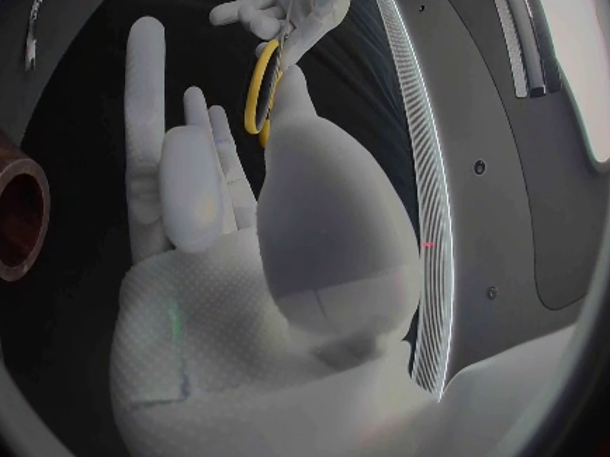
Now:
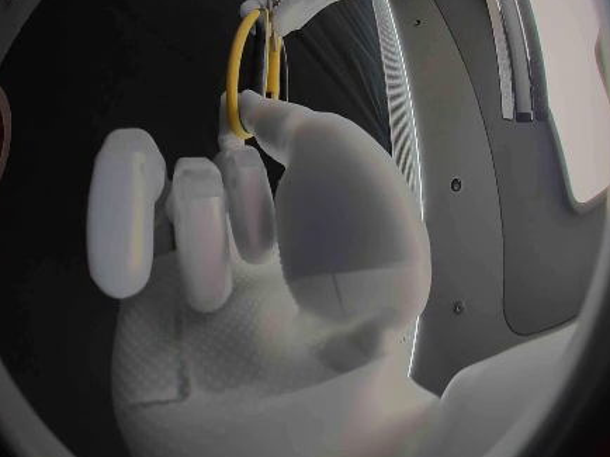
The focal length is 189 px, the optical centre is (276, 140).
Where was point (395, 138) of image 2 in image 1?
[414, 130]
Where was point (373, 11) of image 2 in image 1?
[376, 5]
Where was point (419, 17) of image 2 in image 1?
[423, 3]
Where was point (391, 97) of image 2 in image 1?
[405, 89]
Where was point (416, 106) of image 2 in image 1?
[431, 93]
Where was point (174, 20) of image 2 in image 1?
[187, 55]
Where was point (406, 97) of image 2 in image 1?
[420, 86]
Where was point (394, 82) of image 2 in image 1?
[406, 73]
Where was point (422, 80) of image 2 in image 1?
[434, 66]
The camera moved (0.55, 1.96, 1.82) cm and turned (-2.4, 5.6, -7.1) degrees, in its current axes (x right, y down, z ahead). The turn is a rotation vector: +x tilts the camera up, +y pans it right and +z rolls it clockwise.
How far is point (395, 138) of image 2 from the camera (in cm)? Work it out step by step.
Same point in image 1: (414, 130)
Lens distortion: too large to triangulate
Depth ≈ 141.2 cm
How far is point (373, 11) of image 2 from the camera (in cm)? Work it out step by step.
Same point in image 1: (376, 5)
Lens distortion: too large to triangulate
Depth ≈ 210.2 cm
